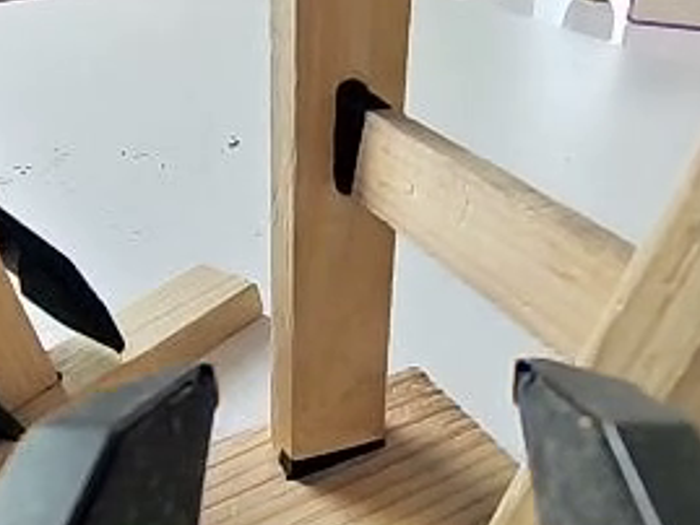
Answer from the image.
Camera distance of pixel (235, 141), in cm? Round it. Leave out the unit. 52
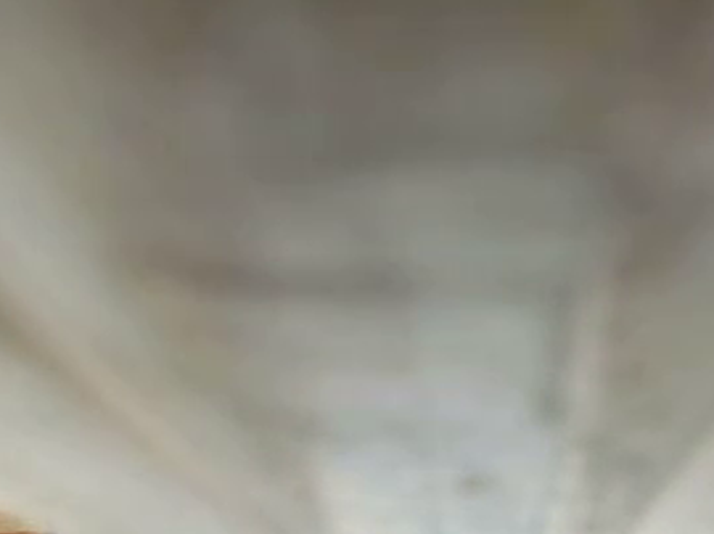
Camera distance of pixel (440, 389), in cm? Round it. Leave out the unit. 5
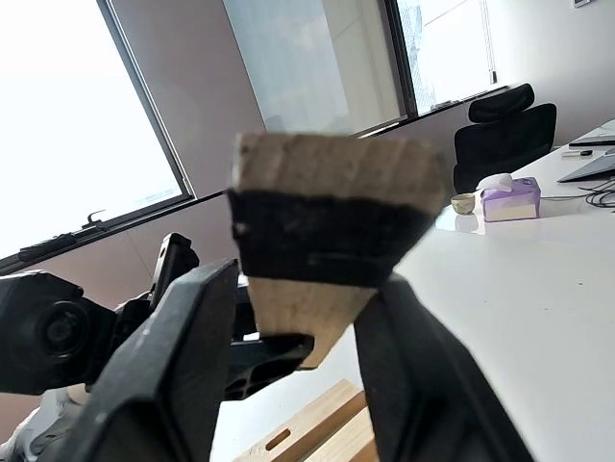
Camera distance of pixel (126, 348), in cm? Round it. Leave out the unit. 6
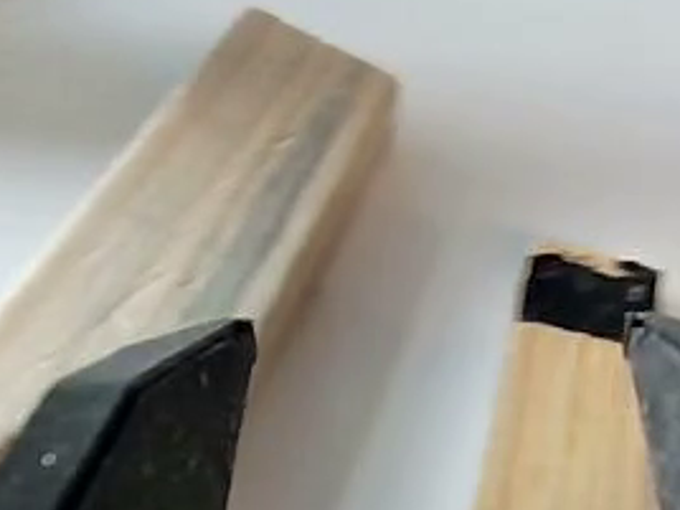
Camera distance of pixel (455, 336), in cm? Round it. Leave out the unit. 13
